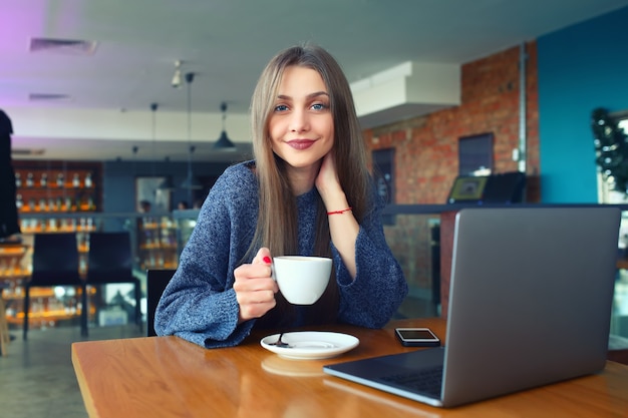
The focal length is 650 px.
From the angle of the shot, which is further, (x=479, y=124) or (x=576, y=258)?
(x=479, y=124)

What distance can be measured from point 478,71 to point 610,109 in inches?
76.2

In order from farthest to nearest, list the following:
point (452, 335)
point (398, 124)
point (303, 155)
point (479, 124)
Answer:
1. point (398, 124)
2. point (479, 124)
3. point (303, 155)
4. point (452, 335)

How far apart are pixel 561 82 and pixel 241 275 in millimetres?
5701

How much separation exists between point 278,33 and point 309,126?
16.3 ft

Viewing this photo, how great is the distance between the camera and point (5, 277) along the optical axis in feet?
16.9

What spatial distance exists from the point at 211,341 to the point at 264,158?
379 millimetres

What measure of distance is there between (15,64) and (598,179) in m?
6.16

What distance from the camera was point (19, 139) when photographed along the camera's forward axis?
10453 mm

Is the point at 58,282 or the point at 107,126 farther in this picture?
the point at 107,126

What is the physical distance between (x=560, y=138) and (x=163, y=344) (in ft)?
18.5

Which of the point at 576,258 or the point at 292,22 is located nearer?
the point at 576,258

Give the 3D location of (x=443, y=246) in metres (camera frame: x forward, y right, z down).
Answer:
(3.33, 0.67, 0.19)

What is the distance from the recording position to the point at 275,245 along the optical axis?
1.31m

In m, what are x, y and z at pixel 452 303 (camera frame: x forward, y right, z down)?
(0.71, 0.15, 0.10)

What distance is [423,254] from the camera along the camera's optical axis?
3.75 metres

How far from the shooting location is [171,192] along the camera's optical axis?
15.7 metres

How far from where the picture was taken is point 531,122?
6.48m

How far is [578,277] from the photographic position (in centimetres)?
84

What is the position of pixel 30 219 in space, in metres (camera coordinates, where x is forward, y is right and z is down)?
(5.40, -2.35, 0.08)

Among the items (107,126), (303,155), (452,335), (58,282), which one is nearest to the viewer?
(452,335)

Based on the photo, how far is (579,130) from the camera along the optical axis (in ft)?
19.3

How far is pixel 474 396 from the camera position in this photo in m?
0.78
